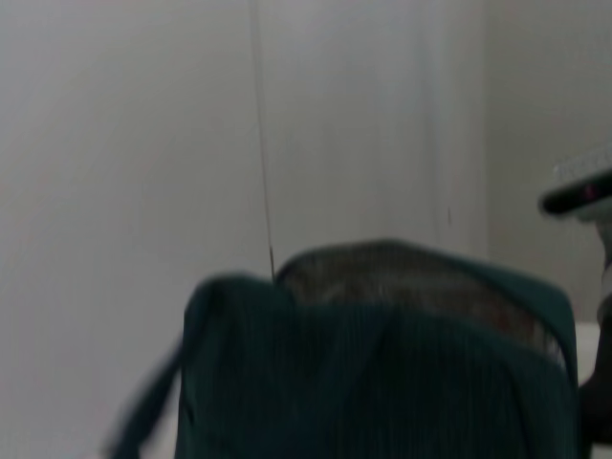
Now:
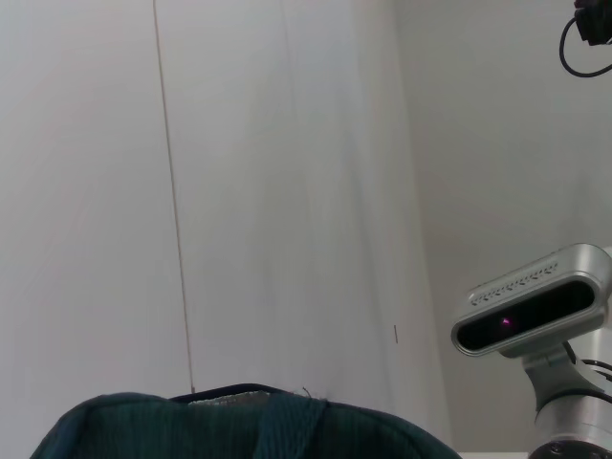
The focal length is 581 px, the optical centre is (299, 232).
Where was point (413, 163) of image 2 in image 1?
[484, 35]
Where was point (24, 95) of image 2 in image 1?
out of view
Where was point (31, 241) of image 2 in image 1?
[144, 105]
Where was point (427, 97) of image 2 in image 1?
out of view
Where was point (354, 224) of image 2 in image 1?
[421, 99]
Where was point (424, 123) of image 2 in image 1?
out of view
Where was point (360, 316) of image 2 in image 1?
[421, 191]
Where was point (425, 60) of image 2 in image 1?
out of view
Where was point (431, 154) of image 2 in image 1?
[505, 26]
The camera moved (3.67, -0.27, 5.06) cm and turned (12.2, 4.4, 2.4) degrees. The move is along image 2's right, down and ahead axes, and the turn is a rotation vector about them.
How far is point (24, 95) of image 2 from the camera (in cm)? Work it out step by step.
Match in image 1: out of view, so can't triangulate
Depth ~ 51.0 cm
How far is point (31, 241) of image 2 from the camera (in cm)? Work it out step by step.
Match in image 1: (144, 105)
Lens distortion: small
Corrected for the turn = (144, 105) rotated by (-12.2, -4.4, -2.4) degrees = (96, 237)
Parallax in x = 96 - 31 = 65 px
Pixels from centre = 96 - 299 = -203 px
Depth = (focal length * move right - pixels from centre * move ahead) / parallax = (581 * 3.67 - (-203) * 5.06) / 65 = (2132.27 - (-1027.18)) / 65 = 3159.45 / 65 = 48.6 cm
